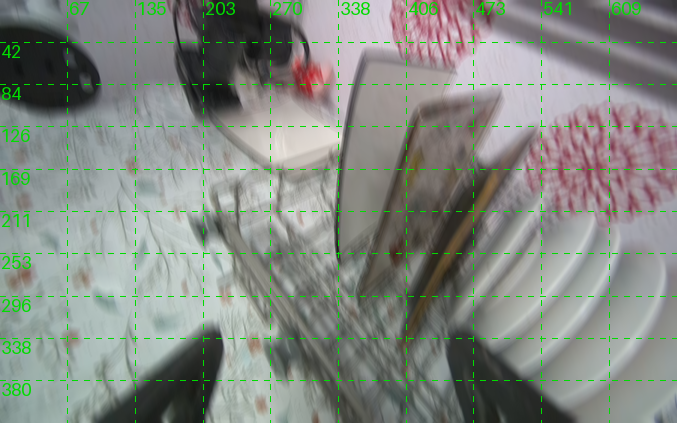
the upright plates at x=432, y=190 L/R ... Right.
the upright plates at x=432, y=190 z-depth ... 28.1 cm.
